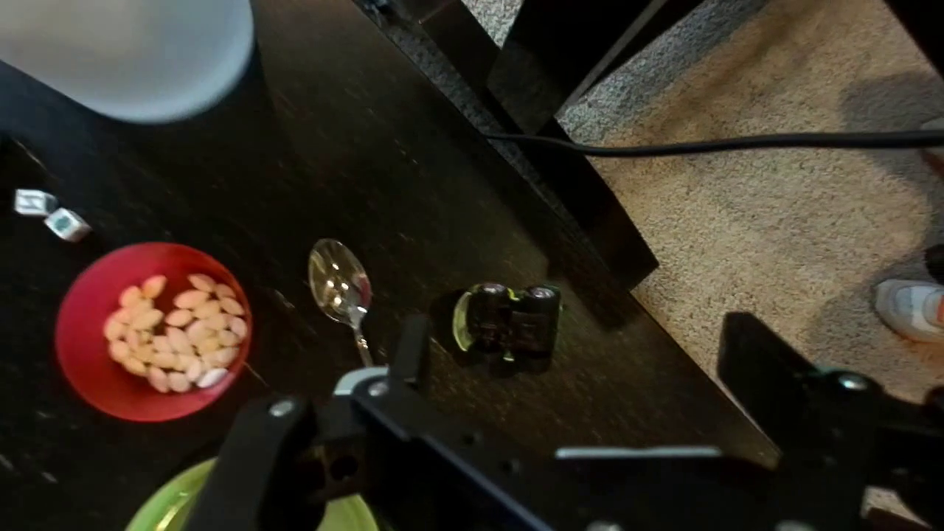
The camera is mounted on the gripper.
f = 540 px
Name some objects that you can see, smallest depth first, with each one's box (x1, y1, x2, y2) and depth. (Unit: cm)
- red bowl: [55, 242, 252, 422]; 36.8 cm
- white letter bead: [14, 189, 58, 218]; 39.9 cm
- white letter bead: [44, 208, 91, 243]; 40.1 cm
- silver spoon: [308, 239, 374, 367]; 41.6 cm
- white shoe: [875, 280, 944, 343]; 91.8 cm

